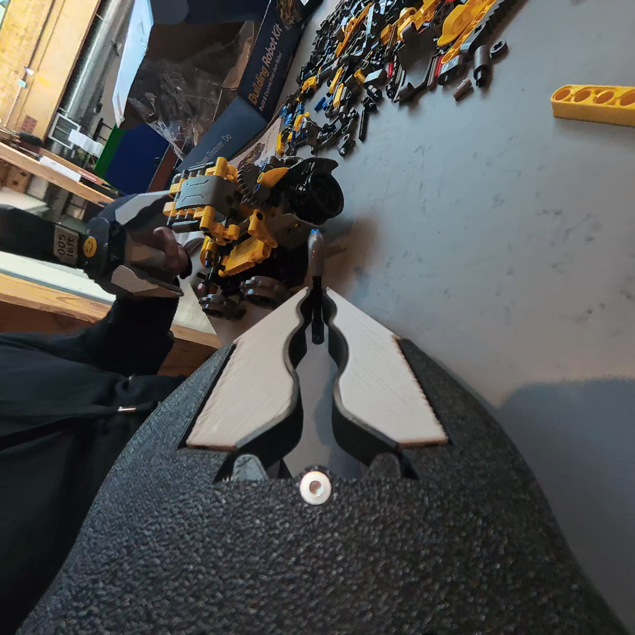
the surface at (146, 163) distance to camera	81.7 cm.
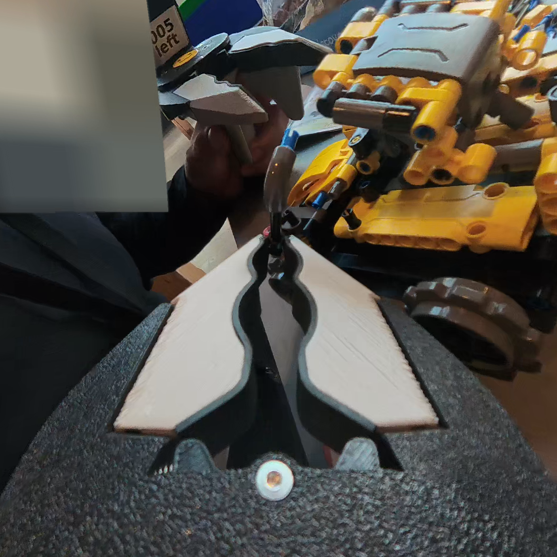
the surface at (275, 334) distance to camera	18.9 cm.
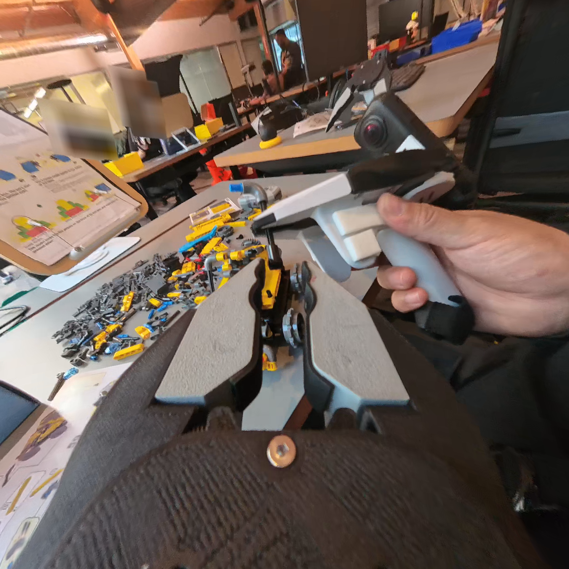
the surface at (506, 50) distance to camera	63.4 cm.
